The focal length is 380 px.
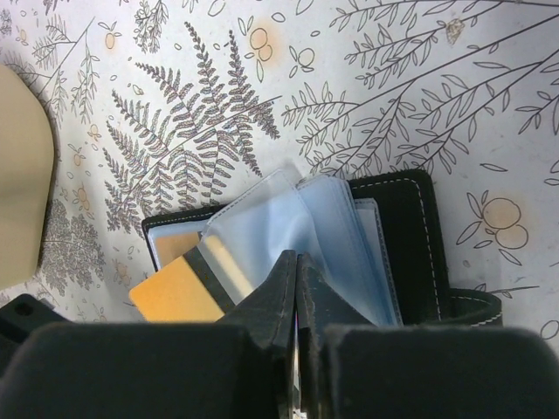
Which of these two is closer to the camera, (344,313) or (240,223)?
(344,313)

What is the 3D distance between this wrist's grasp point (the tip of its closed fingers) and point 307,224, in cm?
1.6

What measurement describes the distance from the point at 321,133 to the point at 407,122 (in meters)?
0.033

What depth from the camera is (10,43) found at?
0.283 metres

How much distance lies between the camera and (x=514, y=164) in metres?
0.104

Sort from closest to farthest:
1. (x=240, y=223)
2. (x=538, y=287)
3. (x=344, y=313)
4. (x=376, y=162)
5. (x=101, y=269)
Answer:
(x=344, y=313), (x=538, y=287), (x=376, y=162), (x=240, y=223), (x=101, y=269)

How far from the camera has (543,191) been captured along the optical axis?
10.1 cm

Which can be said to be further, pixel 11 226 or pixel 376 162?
pixel 11 226

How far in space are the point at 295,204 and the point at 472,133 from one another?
0.066 m

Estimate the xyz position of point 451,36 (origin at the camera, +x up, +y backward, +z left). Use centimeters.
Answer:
(5.1, -10.7, -5.0)

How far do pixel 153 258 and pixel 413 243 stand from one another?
0.458 feet

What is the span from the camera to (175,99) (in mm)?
186

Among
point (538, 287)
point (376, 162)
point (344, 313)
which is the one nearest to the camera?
point (344, 313)

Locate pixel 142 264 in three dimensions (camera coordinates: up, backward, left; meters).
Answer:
(-0.034, -0.236, 0.084)

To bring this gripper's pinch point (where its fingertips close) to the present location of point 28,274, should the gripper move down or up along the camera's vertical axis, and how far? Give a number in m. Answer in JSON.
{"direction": "down", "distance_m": 0.036}

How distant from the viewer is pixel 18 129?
0.247 metres

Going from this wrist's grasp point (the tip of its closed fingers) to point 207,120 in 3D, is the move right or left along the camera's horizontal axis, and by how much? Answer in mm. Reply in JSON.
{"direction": "left", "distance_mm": 40}

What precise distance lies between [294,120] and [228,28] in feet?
0.164

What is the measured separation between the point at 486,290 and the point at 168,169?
0.157m

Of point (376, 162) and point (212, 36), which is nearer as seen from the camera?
point (376, 162)

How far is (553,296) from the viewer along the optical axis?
10.4cm

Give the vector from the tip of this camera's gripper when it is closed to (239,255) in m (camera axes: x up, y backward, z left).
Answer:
(0.000, -0.013, 0.024)

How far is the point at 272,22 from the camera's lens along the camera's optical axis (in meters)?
0.144

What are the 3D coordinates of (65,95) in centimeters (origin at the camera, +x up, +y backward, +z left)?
(7.4, -25.0, 13.7)

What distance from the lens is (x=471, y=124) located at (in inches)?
4.29

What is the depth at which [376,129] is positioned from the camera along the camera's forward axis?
0.127 meters

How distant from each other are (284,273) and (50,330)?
0.084 m
